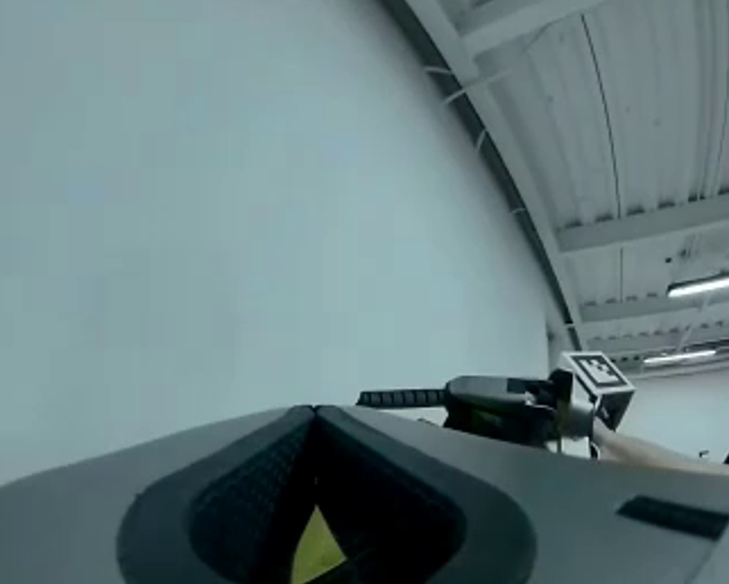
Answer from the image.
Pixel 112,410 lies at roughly 29.1 centimeters from the camera.
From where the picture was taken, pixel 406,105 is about 99.0 centimeters away.
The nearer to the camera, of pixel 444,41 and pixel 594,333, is pixel 444,41.
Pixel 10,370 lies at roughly 21.5 centimeters from the camera.
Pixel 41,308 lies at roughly 24.4 centimeters from the camera.
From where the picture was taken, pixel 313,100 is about 61.8 centimeters away.
